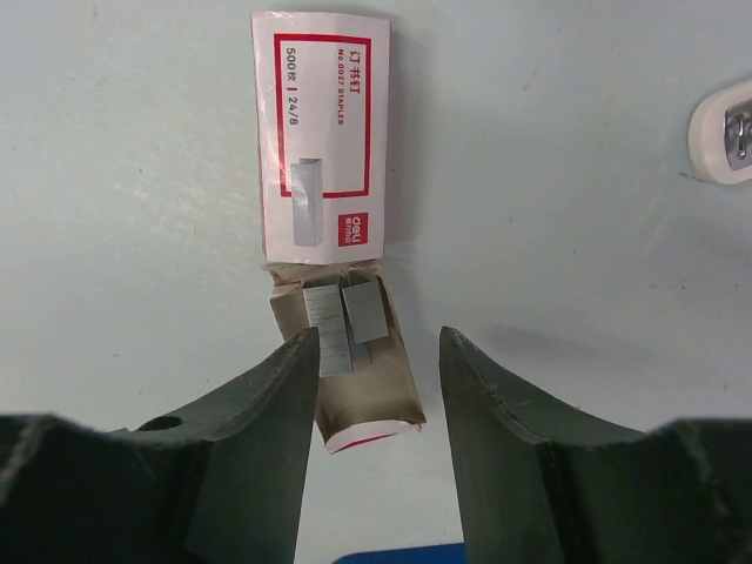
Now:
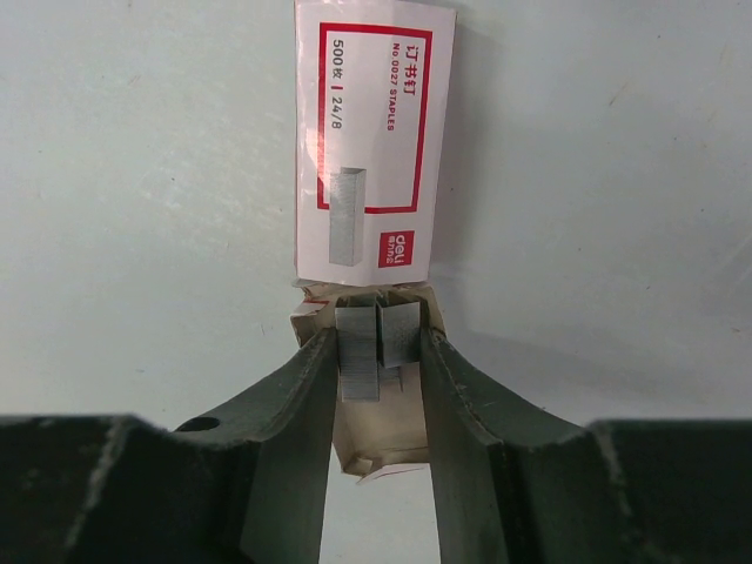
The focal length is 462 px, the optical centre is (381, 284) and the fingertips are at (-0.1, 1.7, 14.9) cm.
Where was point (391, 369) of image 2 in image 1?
[361, 344]
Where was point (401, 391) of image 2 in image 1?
[370, 364]
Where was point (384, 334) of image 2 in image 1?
[350, 312]
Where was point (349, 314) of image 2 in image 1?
[316, 293]
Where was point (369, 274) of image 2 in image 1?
[330, 253]
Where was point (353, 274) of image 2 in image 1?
[316, 254]
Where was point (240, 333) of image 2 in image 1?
[209, 313]
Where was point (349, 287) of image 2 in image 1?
[314, 268]
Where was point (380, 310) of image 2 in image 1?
[343, 291]
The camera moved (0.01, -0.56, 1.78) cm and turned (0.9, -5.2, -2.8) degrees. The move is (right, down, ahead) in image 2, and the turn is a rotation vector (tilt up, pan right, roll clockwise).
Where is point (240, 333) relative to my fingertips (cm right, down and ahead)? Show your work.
Same point in image 1: (209, 313)
Lens distortion: small
Without the rotation = (209, 313) rotated by (-0.9, 5.2, 2.8) degrees = (254, 312)
Shift in y = 312 - 333 = -21 px
Pixels from centre = 312 - 284 = 28 px
Depth = (focal length * move down - pixels from centre * move ahead) / shift = (462 * (-0.56) - 28 * 1.78) / (-21) = (-258.72 - 49.84) / (-21) = -308.56 / (-21) = 14.7 cm
Right of the camera = (x - centre x) * depth / focal length = (240 - 381) * 14.7 / 462 = -4.5 cm
Down from the camera = (y - centre y) * depth / focal length = (333 - 284) * 14.7 / 462 = 1.6 cm
Offset = (right, down, depth) - fingertips = (-4.5, 1.6, 14.7) - (-0.1, 1.7, 14.9) = (-4.4, -0.1, -0.2) cm
Would closing now pinch that exact spot? maybe
